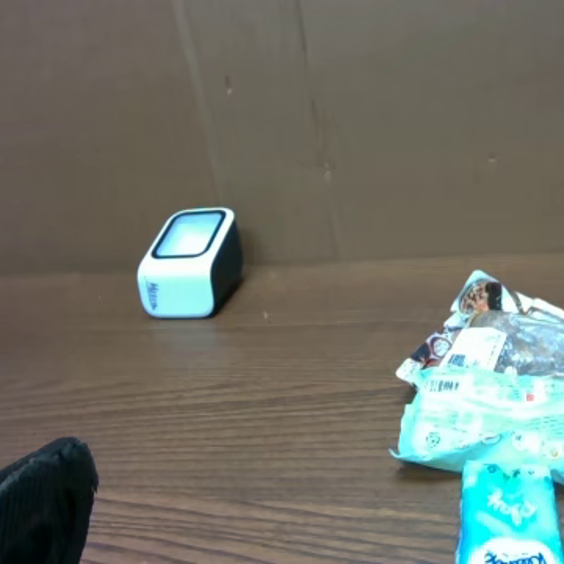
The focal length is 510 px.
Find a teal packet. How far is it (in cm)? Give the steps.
Location: (509, 522)
Opposite edges: (461, 512), (556, 512)
Apparent size = 556 − 461 = 95 px
True size ≈ 4.8 cm
Depth = focal length × true size / apparent size = 510 × 4.8 / 95 = 25.8 cm
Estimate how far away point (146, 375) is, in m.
0.471
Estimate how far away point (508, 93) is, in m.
0.534
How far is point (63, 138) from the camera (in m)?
0.667
